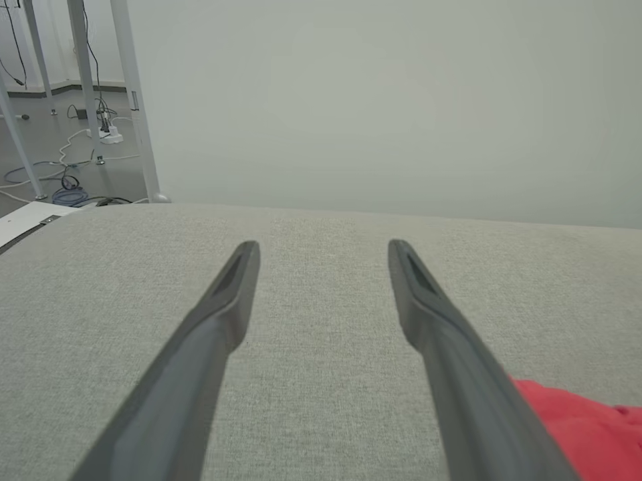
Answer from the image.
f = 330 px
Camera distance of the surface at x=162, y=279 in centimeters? 30.9 centimetres
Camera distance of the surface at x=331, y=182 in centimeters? 68.4 centimetres
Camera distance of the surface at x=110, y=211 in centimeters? 43.8 centimetres
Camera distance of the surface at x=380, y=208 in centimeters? 71.8 centimetres
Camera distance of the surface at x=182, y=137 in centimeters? 63.7 centimetres
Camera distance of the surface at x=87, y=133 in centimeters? 177.8 centimetres
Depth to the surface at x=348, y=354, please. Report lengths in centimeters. 25.5 centimetres
